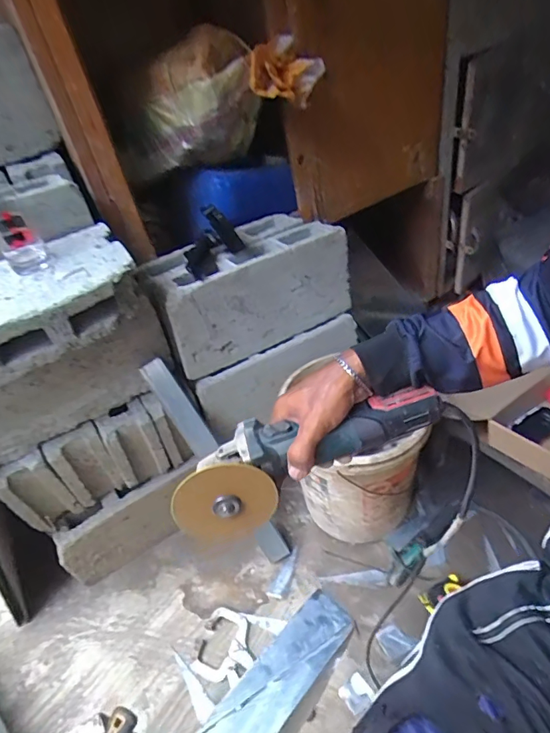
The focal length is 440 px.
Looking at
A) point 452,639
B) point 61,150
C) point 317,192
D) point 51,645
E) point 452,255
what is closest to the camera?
point 452,639

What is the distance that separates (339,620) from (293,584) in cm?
56.2

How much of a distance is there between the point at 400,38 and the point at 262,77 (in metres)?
0.41

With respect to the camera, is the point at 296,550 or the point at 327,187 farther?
the point at 327,187

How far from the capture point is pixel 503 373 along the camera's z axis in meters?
0.46

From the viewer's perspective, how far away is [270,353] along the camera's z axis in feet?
3.11

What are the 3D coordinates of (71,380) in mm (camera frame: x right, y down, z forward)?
(-368, 26, 802)

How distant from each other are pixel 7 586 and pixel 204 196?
1.01 metres

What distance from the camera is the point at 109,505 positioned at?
37.56 inches

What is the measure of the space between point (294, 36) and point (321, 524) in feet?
3.38

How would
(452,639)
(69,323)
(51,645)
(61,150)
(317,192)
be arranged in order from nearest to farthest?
(452,639)
(69,323)
(61,150)
(51,645)
(317,192)

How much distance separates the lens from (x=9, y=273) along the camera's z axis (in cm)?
70.2

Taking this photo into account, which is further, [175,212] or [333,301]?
[175,212]

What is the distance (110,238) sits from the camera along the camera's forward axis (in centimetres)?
76.2

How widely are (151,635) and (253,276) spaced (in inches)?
30.16

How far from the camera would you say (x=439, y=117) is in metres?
1.24

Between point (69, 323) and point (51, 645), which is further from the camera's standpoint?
point (51, 645)

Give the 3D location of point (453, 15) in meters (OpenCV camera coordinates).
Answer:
(0.437, -0.860, 1.088)

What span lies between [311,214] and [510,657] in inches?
40.26

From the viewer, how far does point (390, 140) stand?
46.83 inches

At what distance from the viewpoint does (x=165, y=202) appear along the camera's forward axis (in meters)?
1.11

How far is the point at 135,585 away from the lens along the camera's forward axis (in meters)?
1.01

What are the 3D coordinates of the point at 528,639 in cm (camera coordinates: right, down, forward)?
(21.3, 22.9, 37.3)
